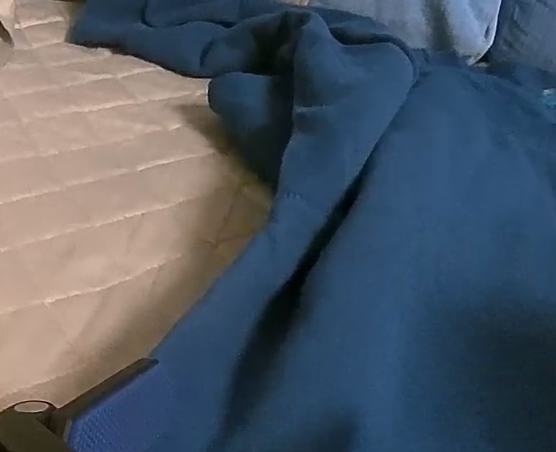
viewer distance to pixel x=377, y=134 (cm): 31.6
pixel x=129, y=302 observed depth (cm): 27.3
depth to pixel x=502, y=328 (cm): 24.8
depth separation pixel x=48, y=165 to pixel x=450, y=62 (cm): 12.6
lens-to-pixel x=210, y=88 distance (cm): 39.6
